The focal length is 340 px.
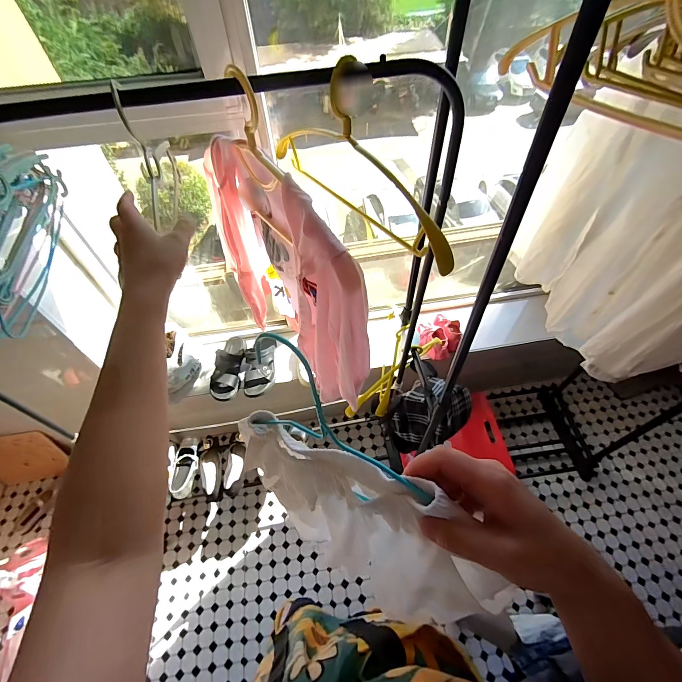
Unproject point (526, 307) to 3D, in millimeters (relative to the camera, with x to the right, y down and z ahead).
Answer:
(819, -146, 1506)

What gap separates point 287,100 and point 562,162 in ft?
3.054

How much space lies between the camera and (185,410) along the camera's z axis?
145.0 centimetres

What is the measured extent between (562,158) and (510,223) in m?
0.643

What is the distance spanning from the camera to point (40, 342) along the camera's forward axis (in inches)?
44.99

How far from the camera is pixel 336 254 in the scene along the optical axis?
38.4cm

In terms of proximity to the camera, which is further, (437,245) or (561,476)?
(561,476)

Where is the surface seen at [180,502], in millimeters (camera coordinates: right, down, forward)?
(-643, 648, 1369)

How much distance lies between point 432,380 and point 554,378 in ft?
3.443

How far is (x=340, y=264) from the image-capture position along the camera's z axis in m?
0.388

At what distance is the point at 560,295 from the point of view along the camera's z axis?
3.256 ft

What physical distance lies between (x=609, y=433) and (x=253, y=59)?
1.867 meters

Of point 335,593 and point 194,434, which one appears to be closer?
point 335,593

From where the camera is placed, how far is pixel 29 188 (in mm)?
500

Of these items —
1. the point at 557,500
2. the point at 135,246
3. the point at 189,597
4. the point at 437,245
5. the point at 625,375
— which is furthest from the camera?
the point at 557,500

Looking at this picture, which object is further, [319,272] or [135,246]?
[319,272]

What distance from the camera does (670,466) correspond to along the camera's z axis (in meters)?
1.415

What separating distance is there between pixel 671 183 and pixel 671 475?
135.7 centimetres

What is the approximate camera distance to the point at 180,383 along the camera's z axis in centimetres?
117.1

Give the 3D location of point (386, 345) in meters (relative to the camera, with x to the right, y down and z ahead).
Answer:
(0.148, 0.015, 1.123)

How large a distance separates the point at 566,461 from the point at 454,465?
1541 millimetres

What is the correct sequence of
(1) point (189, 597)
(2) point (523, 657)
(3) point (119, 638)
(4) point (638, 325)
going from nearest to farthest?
(3) point (119, 638), (2) point (523, 657), (4) point (638, 325), (1) point (189, 597)

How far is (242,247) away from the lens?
63.7 centimetres
